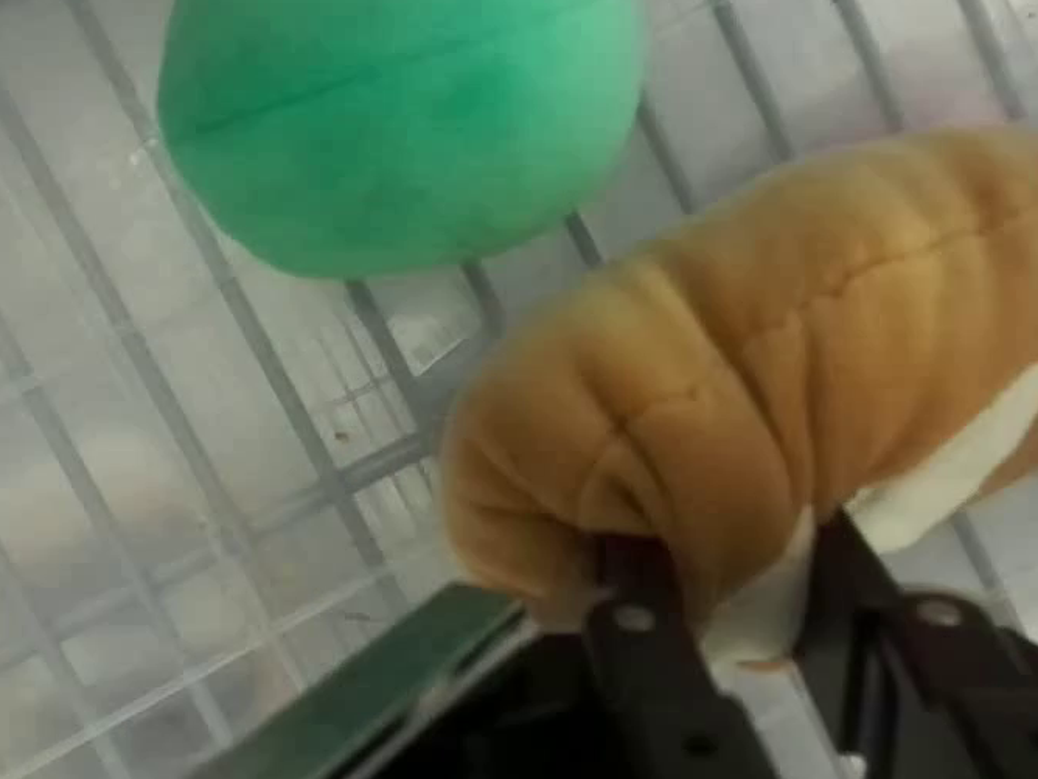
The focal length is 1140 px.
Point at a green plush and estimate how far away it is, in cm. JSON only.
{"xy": [400, 84], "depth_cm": 14.4}
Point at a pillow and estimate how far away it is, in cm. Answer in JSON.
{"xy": [858, 302], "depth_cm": 14.0}
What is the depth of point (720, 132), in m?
0.20
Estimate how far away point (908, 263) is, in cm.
14.2
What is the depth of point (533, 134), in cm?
15.1
